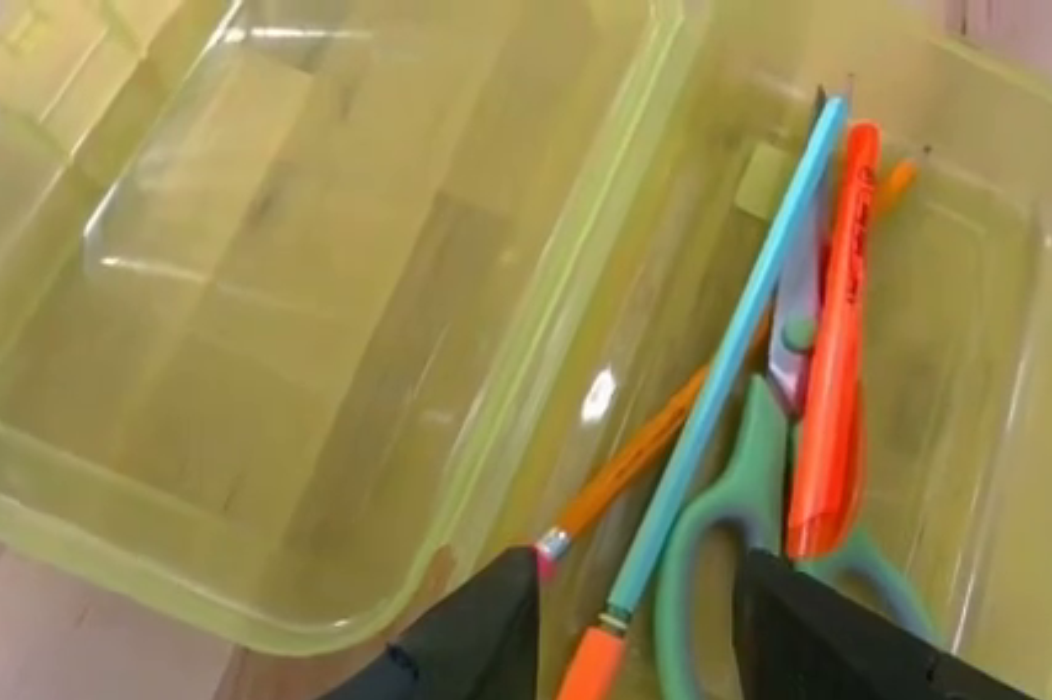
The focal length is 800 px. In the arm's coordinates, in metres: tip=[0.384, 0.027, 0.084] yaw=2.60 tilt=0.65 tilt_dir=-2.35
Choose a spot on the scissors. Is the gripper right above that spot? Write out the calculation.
Scissors: pixel (737, 506)
Where the gripper would land: (556, 630)
Offset right in the image ≈ 0.045 m
Offset up in the image ≈ 0.030 m
Image right, in the arm's axes = (cos(yaw), sin(yaw)) = (cos(2.60), sin(2.60)) = (-0.857, 0.516)
Image up, in the arm's axes = (-sin(yaw), cos(yaw)) = (-0.516, -0.857)
Move = offset right × image right + offset up × image up = 0.045 × (-0.857, 0.516) + 0.030 × (-0.516, -0.857) = (-0.054, -0.002) m
New position = tip + move = (0.384, 0.027) + (-0.054, -0.002) = (0.330, 0.025) m
Length of the move = √((-0.054)² + (-0.002)²) = 0.054 m
Lined up (within 0.02 m)? 0.054 ≥ 0.02, so no
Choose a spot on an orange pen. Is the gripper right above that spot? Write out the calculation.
Orange pen: pixel (821, 496)
Where the gripper would land: (556, 630)
Offset right in the image ≈ 0.061 m
Offset up in the image ≈ 0.031 m
Image right, in the arm's axes = (cos(yaw), sin(yaw)) = (cos(2.60), sin(2.60)) = (-0.857, 0.516)
Image up, in the arm's axes = (-sin(yaw), cos(yaw)) = (-0.516, -0.857)
Move = offset right × image right + offset up × image up = 0.061 × (-0.857, 0.516) + 0.031 × (-0.516, -0.857) = (-0.068, 0.005) m
New position = tip + move = (0.384, 0.027) + (-0.068, 0.005) = (0.316, 0.032) m
Length of the move = √((-0.068)² + 0.005²) = 0.068 m
Lined up (within 0.02 m)? 0.068 ≥ 0.02, so no
